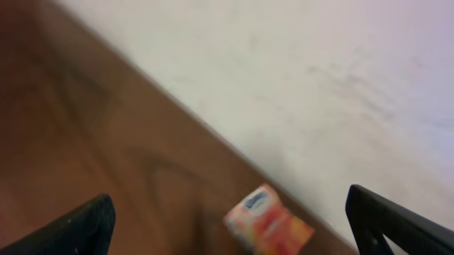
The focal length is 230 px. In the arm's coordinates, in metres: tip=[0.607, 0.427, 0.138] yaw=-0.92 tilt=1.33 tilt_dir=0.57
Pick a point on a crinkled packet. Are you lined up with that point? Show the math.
Crinkled packet: pixel (272, 232)
Going straight down, the gripper lands: below the picture
Error right in the picture ≈ 0.077 m
Error up in the picture ≈ 0.050 m
Picture right, in the arm's axes = (cos(yaw), sin(yaw)) = (cos(-0.92), sin(-0.92)) = (0.606, -0.796)
Picture up, in the arm's axes = (-sin(yaw), cos(yaw)) = (0.796, 0.606)
Move = error right × picture right + error up × picture up = 0.077 × (0.606, -0.796) + 0.050 × (0.796, 0.606) = (0.086, -0.031) m
New position = tip + move = (0.607, 0.427) + (0.086, -0.031) = (0.693, 0.396) m
Distance to move = √(0.086² + (-0.031)²) = 0.091 m
Lined up (within 0.02 m)? 0.091 ≥ 0.02, so no
